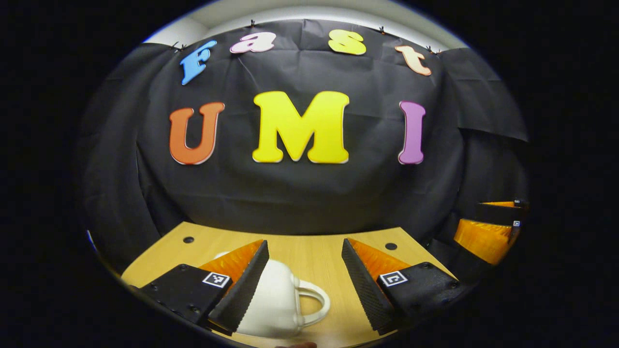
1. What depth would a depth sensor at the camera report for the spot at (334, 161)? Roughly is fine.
55 centimetres
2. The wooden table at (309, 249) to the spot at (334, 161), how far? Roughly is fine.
39 centimetres
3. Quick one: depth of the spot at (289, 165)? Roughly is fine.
55 centimetres
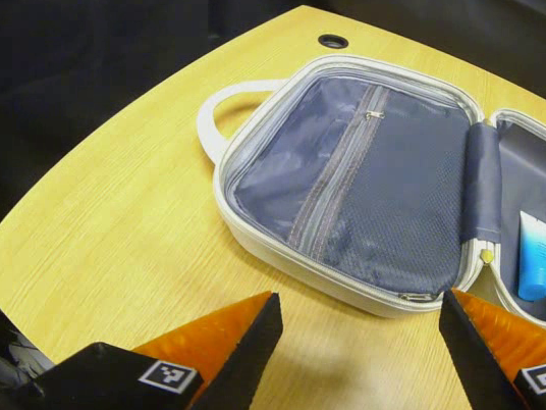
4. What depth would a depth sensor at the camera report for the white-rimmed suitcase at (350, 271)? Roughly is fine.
20 centimetres
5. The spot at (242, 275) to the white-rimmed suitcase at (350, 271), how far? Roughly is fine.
9 centimetres
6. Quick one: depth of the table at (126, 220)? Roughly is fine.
27 centimetres
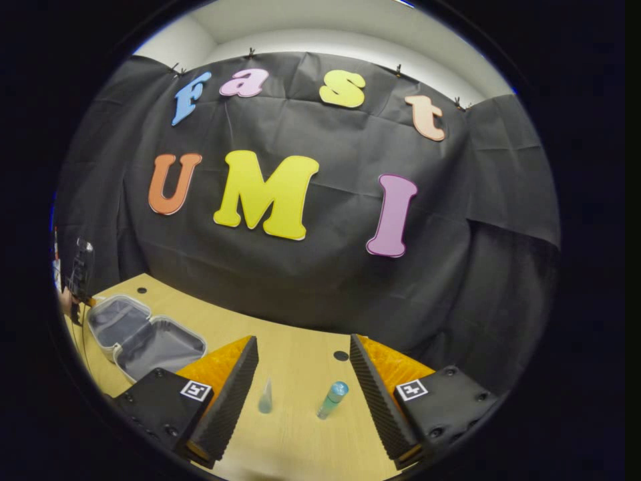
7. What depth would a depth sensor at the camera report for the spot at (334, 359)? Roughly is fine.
59 centimetres
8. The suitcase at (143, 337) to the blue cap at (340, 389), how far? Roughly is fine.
56 centimetres
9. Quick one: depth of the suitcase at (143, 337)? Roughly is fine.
38 centimetres
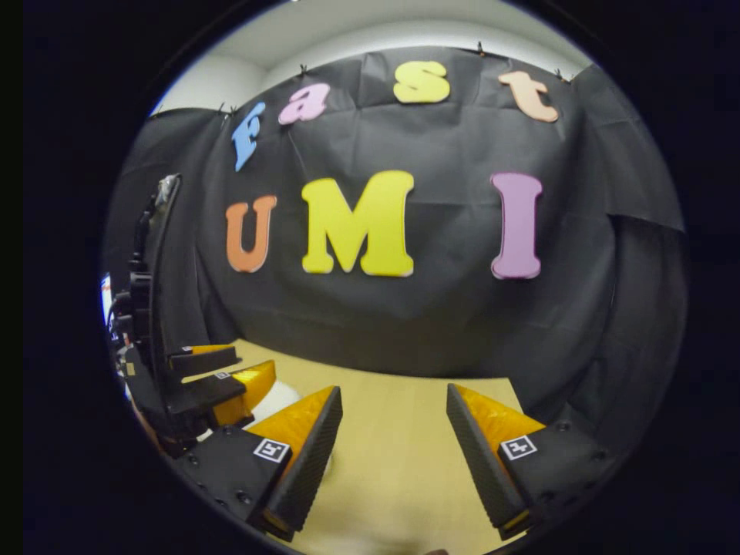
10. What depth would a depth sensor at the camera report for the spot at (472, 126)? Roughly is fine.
56 centimetres
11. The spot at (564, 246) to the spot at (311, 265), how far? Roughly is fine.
82 centimetres
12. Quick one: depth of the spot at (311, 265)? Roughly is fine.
80 centimetres
